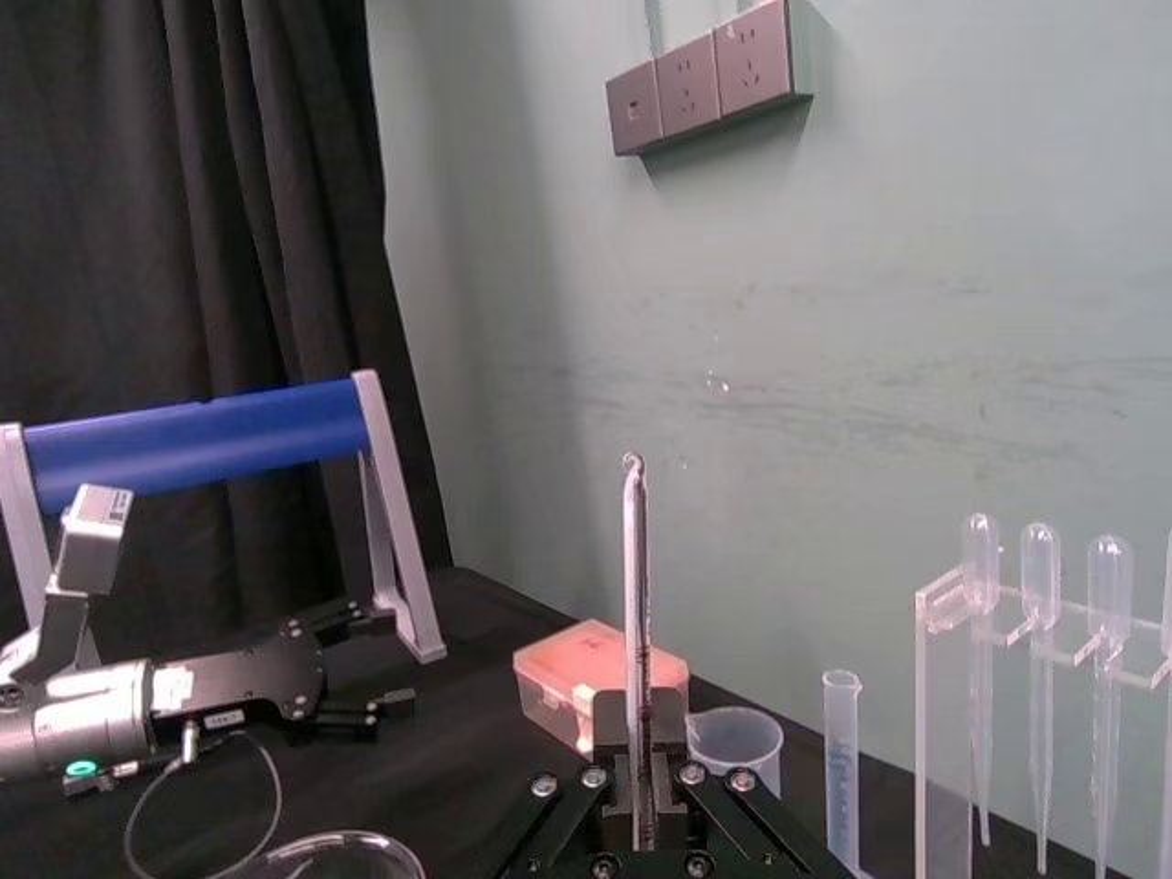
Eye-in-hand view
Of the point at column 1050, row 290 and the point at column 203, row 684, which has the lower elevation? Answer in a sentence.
It's the point at column 203, row 684.
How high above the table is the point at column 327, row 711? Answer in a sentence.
Its height is 100 mm.
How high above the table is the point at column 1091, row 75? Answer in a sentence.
It's 444 mm up.
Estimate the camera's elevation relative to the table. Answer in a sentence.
It's 325 mm up.
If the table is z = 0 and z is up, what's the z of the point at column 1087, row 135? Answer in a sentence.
It's 403 mm up.
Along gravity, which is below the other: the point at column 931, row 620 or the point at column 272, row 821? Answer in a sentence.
It's the point at column 272, row 821.
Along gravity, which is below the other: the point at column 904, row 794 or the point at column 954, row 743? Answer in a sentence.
The point at column 904, row 794 is lower.
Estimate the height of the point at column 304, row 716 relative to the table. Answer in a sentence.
Its height is 105 mm.
